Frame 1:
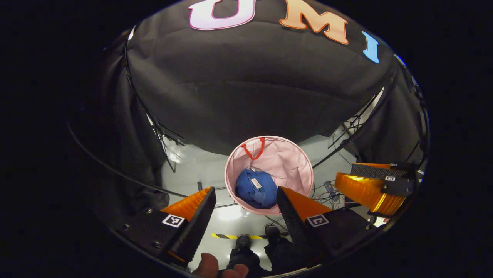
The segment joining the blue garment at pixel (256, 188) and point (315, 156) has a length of 69.8 cm.
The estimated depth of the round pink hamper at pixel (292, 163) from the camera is 55.8 cm.
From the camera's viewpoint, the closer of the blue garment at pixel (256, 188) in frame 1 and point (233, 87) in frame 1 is point (233, 87) in frame 1.
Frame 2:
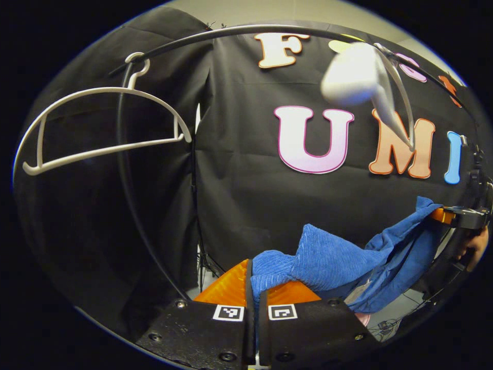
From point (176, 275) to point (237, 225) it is 50.2 cm.
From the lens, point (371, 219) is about 52.8 cm away.
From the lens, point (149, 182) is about 54.4 cm away.
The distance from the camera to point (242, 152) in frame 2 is 69.0 cm.
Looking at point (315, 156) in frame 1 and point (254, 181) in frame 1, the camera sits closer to point (254, 181) in frame 1.
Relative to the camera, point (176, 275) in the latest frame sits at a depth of 72.9 cm.
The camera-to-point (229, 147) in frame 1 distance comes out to 88.4 cm.
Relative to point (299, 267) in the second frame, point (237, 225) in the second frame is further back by 64.4 cm.
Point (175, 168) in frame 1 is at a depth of 91.5 cm.
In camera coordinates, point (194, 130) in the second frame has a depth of 70.5 cm.
